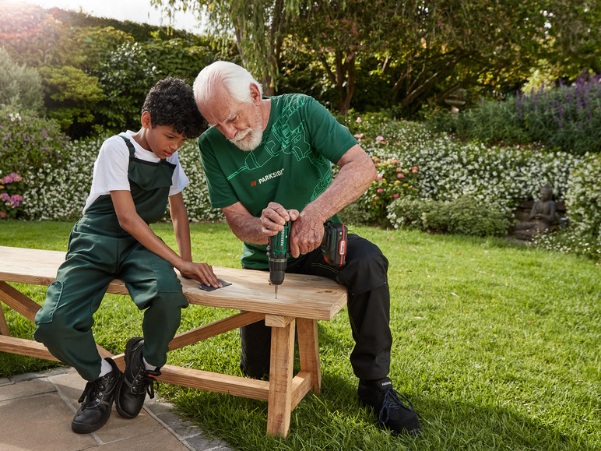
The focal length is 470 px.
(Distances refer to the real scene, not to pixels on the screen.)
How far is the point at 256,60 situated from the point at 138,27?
5.33 meters

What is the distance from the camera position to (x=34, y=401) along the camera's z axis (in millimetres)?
2344

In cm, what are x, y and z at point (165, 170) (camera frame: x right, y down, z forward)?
(-72, -30, 249)

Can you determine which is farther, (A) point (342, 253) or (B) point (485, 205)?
(B) point (485, 205)

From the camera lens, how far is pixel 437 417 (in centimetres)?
221

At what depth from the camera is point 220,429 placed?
83.8 inches

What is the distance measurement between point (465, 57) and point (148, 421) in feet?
43.6

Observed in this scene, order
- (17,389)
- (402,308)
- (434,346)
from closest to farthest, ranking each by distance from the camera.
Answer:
(17,389) < (434,346) < (402,308)

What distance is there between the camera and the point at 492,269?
195 inches

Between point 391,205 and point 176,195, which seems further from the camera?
point 391,205

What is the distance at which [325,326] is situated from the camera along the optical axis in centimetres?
335

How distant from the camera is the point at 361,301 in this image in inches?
84.4

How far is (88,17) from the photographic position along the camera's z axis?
38.4ft

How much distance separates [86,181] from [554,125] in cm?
839

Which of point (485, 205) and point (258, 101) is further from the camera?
point (485, 205)

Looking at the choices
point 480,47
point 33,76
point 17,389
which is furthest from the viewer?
point 480,47

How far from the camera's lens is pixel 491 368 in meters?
2.74

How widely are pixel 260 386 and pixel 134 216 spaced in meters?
1.01

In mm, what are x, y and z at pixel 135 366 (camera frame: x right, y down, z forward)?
(-799, 681, 2250)

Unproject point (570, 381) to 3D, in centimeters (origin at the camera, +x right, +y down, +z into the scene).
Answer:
(152, 88, 262)

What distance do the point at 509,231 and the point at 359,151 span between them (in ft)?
18.7

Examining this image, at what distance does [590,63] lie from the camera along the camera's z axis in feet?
40.4

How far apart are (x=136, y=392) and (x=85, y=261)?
67 cm
